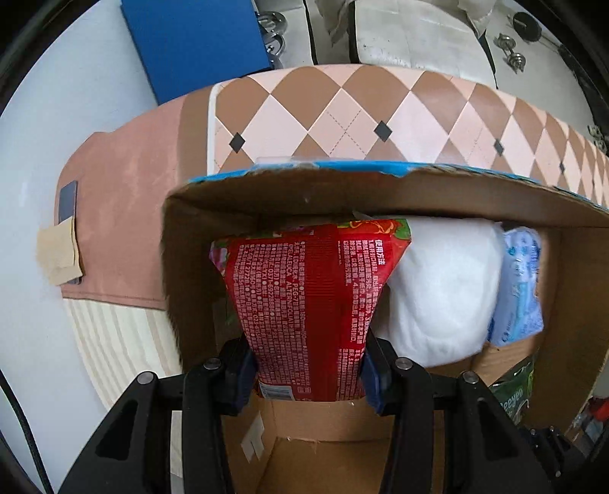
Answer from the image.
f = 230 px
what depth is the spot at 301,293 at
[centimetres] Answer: The spot at 301,293 sits 7.9cm from the camera.
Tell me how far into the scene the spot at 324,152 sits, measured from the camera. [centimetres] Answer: From the lens, the spot at 324,152 is about 16.4cm away.
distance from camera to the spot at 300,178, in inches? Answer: From where the picture was taken, the spot at 300,178 is about 2.8in away.
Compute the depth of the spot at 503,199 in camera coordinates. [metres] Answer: Along the camera's viewing axis, the spot at 503,199 is 0.078m out.
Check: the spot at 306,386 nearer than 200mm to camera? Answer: Yes
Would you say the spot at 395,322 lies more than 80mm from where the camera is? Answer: Yes
